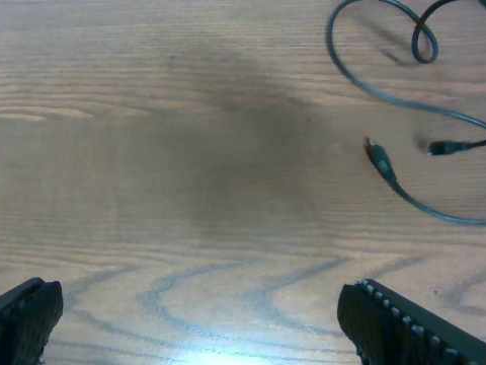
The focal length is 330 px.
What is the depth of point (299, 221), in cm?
35.5
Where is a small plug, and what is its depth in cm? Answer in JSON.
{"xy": [441, 147], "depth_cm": 36.6}
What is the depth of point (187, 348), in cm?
32.6
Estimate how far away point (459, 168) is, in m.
0.362
